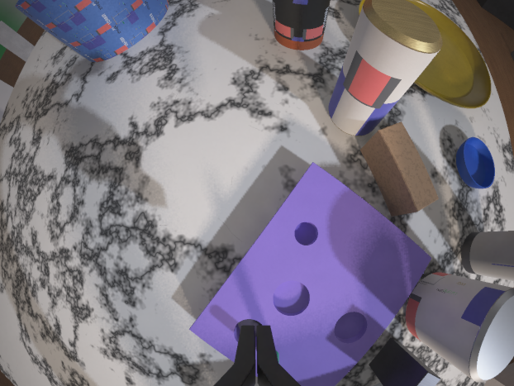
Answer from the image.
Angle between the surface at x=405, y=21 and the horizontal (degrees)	0°
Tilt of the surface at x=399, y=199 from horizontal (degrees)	90°
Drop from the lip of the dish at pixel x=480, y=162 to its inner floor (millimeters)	15 mm
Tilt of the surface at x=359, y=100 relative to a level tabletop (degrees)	90°
